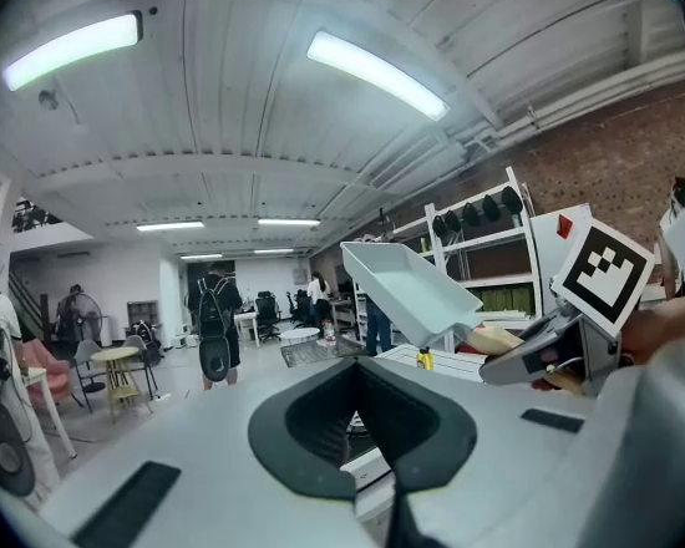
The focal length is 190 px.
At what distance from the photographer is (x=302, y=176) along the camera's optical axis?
7.666ft

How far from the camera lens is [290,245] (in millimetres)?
5427

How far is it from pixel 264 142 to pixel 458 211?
238.5 centimetres

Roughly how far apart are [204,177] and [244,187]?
2.160ft

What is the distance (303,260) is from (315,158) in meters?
3.83

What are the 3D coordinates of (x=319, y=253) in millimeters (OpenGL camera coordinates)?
(-762, 676, -6159)

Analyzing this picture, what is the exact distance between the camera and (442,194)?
97.98 inches

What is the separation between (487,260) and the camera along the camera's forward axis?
201.3 cm

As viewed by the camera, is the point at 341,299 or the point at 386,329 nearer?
the point at 386,329

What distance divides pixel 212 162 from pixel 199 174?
0.57 m

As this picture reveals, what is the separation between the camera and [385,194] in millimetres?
3523

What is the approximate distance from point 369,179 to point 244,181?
6.424 ft

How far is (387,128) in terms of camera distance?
1841 mm

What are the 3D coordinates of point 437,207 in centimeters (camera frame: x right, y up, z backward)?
(146.4, 103.2, -260.0)

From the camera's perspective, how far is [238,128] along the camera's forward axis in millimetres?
1577

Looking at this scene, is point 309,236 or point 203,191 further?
point 309,236

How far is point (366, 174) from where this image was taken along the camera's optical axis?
9.037 ft

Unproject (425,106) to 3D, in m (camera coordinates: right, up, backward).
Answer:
(0.650, 1.360, -1.123)

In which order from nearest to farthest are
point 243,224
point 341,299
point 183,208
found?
point 183,208 → point 243,224 → point 341,299

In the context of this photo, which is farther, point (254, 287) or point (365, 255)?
point (254, 287)

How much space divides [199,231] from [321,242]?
3388 mm

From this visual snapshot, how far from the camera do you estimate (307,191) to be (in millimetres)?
3238

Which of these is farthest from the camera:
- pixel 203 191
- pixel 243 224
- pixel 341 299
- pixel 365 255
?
pixel 341 299
